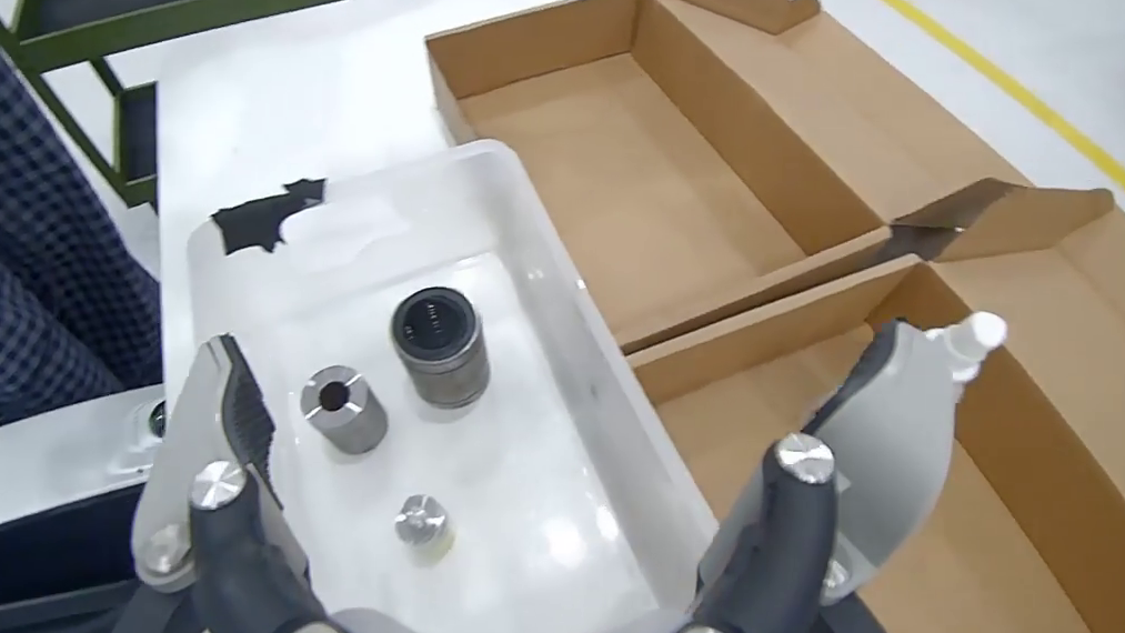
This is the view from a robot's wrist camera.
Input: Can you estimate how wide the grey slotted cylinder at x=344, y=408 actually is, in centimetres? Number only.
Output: 3.5
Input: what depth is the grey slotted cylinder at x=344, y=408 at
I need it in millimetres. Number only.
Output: 295
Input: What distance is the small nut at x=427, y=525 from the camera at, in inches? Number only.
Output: 10.6
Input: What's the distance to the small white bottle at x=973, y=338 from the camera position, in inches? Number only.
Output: 8.1
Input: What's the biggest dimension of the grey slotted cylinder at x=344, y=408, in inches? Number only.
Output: 2.3
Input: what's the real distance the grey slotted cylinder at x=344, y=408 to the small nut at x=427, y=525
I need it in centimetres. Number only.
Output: 7.9
